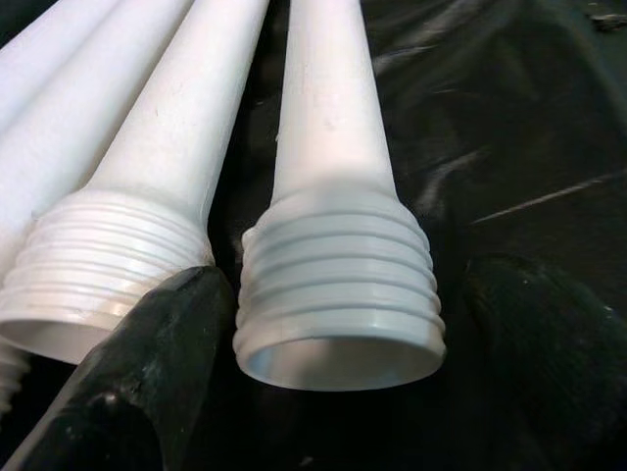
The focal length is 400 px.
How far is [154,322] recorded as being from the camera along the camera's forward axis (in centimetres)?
6.8

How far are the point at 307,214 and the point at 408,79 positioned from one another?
0.110m

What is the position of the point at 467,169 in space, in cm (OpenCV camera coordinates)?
(5.4, -2.1, 13.8)

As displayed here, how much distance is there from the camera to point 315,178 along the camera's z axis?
0.107 metres

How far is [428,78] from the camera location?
16.9 centimetres

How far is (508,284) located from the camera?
3.08 inches

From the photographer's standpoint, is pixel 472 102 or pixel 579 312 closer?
pixel 579 312

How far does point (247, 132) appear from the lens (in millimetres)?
167

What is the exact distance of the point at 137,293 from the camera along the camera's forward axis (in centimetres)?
8.8

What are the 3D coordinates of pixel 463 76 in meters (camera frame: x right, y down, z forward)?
(0.062, -0.064, 0.164)

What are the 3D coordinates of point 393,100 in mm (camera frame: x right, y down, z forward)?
(33, -55, 167)

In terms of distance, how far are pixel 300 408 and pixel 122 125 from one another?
4.16 inches

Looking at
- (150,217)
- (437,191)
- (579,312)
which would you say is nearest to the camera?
(579,312)

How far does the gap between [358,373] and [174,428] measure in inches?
1.73

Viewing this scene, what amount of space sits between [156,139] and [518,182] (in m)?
0.117

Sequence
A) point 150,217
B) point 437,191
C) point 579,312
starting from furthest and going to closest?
point 437,191, point 150,217, point 579,312

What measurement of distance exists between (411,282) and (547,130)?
96 mm

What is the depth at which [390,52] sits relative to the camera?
0.587 feet

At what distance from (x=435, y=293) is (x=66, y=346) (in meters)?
0.087

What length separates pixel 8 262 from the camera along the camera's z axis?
9.8 centimetres

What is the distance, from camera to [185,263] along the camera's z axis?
9.8 cm

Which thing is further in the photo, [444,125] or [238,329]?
[444,125]

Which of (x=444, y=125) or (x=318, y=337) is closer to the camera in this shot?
(x=318, y=337)
